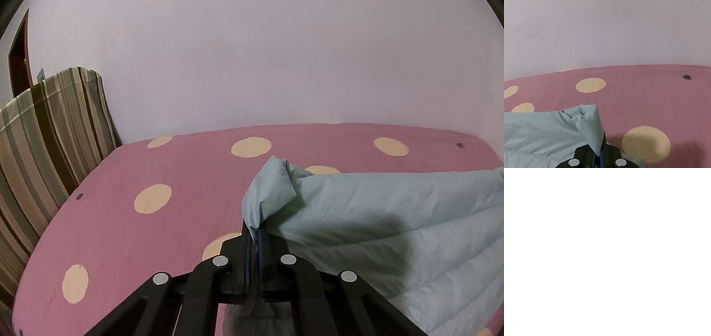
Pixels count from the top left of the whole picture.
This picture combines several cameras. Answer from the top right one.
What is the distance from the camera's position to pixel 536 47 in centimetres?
58.7

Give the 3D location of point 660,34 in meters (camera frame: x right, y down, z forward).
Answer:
(0.228, -0.219, 0.537)

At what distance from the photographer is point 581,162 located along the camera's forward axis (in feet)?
0.263

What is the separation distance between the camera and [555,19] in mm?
524

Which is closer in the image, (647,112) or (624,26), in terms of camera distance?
(647,112)

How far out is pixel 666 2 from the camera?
1.525ft

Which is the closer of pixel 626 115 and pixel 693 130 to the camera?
pixel 693 130

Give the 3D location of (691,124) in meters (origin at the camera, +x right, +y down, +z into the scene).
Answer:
(0.196, 0.087, 0.269)

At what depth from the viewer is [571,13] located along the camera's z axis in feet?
1.676

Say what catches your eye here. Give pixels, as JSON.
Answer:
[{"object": "garment", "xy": [508, 136]}]

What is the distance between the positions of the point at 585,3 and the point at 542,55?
31.4cm

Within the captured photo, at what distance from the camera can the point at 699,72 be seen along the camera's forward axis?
1.572 feet

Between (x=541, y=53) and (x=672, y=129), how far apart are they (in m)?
0.622

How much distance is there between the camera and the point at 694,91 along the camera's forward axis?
0.373 metres

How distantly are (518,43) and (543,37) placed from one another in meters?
0.153

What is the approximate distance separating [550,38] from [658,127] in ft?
1.832

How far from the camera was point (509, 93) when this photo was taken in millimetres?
490

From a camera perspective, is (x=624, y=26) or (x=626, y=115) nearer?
(x=626, y=115)
